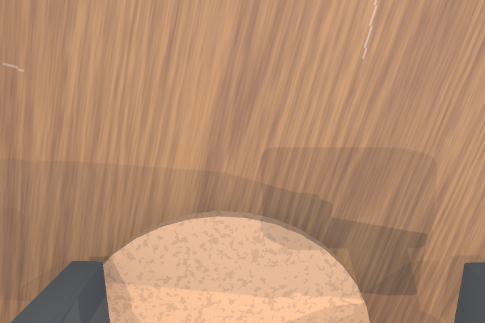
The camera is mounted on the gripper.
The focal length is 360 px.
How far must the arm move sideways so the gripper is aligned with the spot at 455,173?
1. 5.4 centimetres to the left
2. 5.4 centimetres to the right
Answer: 2.
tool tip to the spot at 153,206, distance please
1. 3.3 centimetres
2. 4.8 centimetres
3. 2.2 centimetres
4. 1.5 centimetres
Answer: 2.
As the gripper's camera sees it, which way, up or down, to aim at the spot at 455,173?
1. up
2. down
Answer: 1.
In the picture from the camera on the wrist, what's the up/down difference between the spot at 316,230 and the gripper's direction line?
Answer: 1.6 centimetres up.
